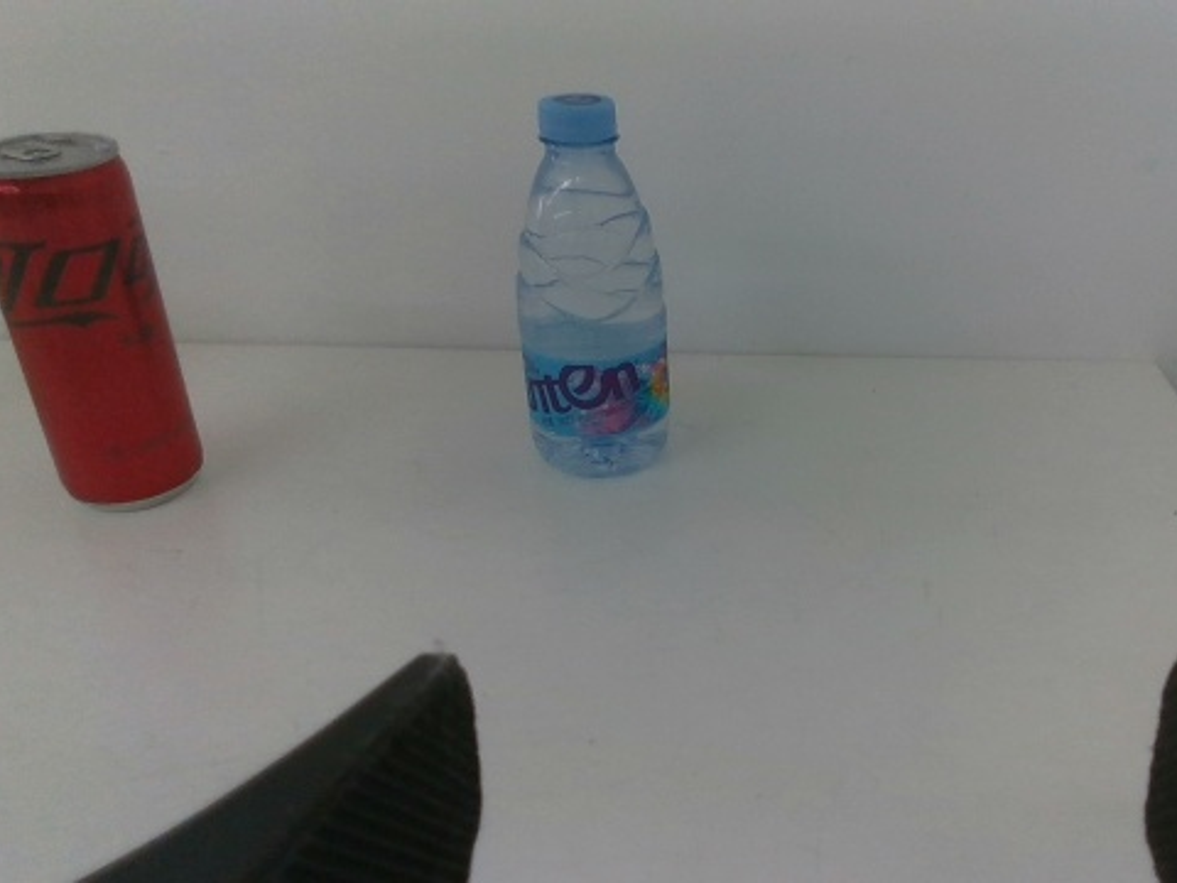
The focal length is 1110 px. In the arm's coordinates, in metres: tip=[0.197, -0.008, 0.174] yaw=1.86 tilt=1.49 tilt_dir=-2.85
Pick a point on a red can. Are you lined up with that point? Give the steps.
Red can: pixel (79, 317)
Where the gripper would land if lowered straight down: below the image
Gap right in the image ≈ -0.277 m
Gap up in the image ≈ 0.325 m
Image right, in the arm's axes = (cos(yaw), sin(yaw)) = (cos(1.86), sin(1.86)) = (-0.285, 0.958)
Image up, in the arm's axes = (-sin(yaw), cos(yaw)) = (-0.958, -0.285)
Move = gap right × image right + gap up × image up = -0.277 × (-0.285, 0.958) + 0.325 × (-0.958, -0.285) = (-0.232, -0.358) m
Target = tip + move = (0.197, -0.008) + (-0.232, -0.358) = (-0.035, -0.366) m
Distance to move = √((-0.232)² + (-0.358)²) = 0.427 m
Lined up (within 0.02 m)? 0.427 ≥ 0.02, so no
